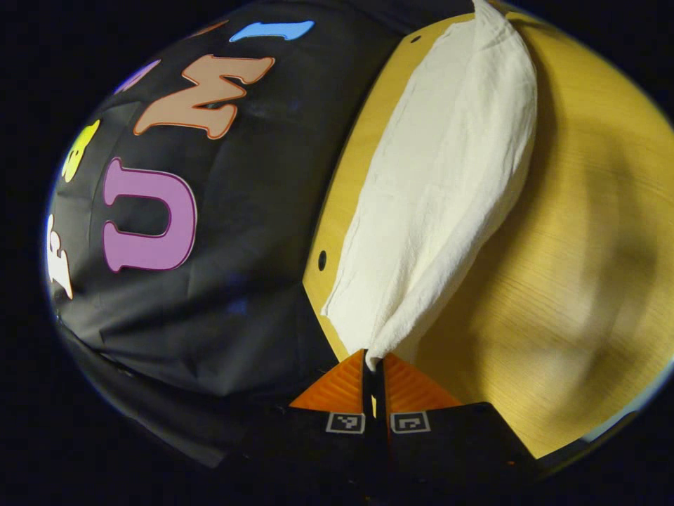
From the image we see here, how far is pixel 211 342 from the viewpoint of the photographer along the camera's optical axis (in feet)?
1.790

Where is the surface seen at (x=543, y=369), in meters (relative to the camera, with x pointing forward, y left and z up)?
(0.086, -0.141, -0.095)

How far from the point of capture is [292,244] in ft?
2.063

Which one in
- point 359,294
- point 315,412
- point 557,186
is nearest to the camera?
point 315,412

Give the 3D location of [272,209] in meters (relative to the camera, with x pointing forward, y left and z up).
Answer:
(0.563, 0.172, 0.127)

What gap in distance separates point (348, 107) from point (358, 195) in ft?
1.139

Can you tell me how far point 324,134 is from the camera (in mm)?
530

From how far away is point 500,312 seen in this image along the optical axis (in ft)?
0.449

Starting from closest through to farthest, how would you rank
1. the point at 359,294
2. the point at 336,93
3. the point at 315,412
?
the point at 315,412
the point at 359,294
the point at 336,93

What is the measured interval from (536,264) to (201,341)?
74.6cm

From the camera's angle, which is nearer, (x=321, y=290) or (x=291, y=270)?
(x=321, y=290)

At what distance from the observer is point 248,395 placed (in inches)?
22.95

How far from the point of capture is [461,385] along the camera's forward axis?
148mm

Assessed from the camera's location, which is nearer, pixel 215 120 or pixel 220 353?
pixel 215 120

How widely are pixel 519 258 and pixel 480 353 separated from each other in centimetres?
9.7

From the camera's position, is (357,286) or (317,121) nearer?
(357,286)

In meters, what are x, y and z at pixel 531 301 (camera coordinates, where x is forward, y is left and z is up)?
(0.114, -0.139, -0.040)

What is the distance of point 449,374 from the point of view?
165 millimetres

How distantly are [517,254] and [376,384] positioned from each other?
147 millimetres

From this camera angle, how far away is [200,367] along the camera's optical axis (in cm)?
51.9

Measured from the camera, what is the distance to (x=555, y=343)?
0.280 feet

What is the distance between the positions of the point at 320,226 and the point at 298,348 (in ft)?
1.474

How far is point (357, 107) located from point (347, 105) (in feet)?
0.124
